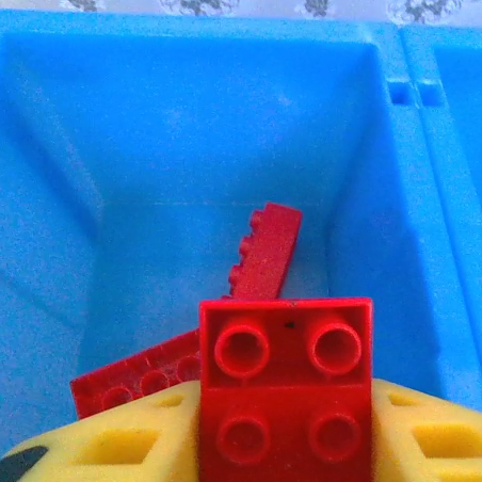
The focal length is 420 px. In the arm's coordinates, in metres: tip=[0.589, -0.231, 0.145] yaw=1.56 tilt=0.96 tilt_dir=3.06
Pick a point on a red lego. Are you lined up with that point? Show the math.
Red lego: at (285, 385)
Going straight down, the gripper lands at: (283, 404)
Offset right in the image: about -0.002 m
Offset up in the image: about 0.000 m
Image right, in the arm's axes = (cos(yaw), sin(yaw)) = (cos(1.56), sin(1.56)) = (0.011, 1.000)
Image up, in the arm's axes = (-sin(yaw), cos(yaw)) = (-1.000, 0.011)
Move = offset right * image right + offset up * image up = -0.002 * (0.011, 1.000) + 0.000 * (-1.000, 0.011) = (0.000, -0.002) m
New position = tip + move = (0.589, -0.231) + (0.000, -0.002) = (0.589, -0.233) m
Length of the move = sqrt(0.000^2 + (-0.002)^2) = 0.002 m
Lined up (within 0.02 m)? 0.002 < 0.02, so yes
